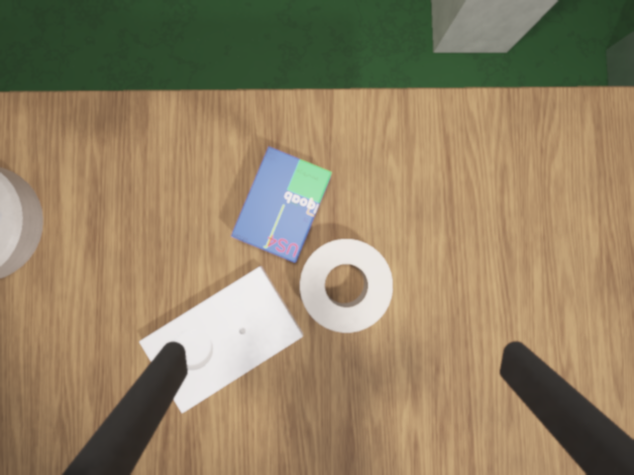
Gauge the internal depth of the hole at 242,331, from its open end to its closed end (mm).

5

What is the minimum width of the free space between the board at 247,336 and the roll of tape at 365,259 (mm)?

14

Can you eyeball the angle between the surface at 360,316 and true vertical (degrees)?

90

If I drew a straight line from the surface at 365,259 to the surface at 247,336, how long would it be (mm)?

104

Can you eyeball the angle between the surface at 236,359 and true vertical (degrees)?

90

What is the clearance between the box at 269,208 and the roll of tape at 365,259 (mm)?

7

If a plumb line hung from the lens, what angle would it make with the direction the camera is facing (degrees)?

3

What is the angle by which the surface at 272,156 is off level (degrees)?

0

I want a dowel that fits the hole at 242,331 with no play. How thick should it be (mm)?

5

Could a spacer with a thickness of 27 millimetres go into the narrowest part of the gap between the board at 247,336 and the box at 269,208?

No.

